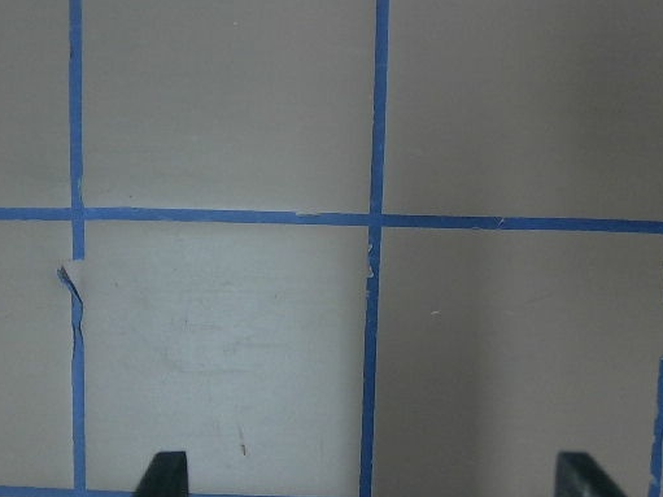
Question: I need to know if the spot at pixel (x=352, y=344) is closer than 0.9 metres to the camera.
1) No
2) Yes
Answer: 2)

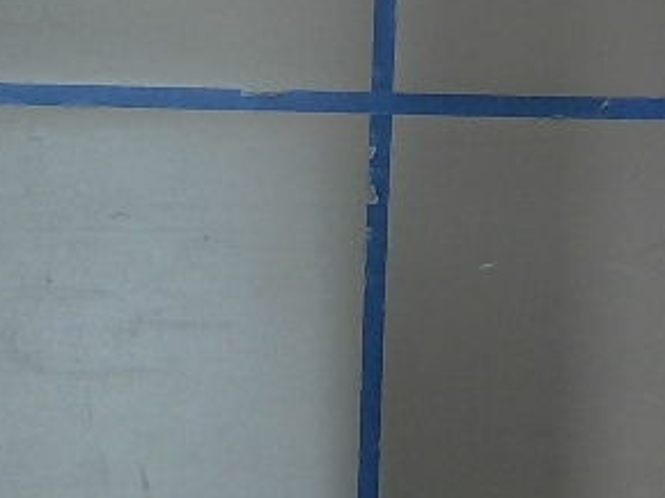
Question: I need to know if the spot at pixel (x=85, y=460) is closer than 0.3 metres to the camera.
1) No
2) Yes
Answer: 1)

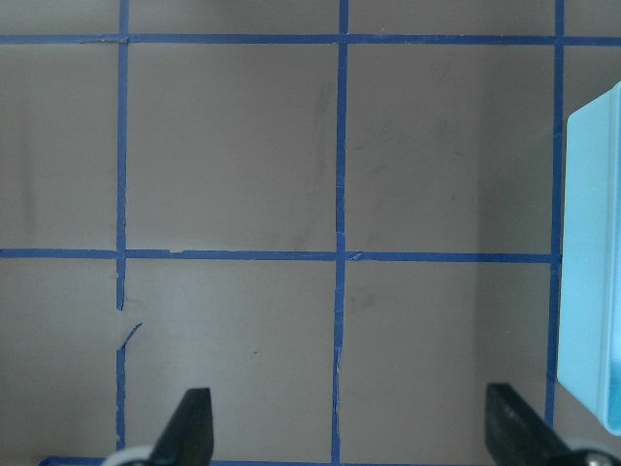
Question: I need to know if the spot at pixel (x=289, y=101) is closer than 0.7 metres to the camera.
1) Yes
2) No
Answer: 1)

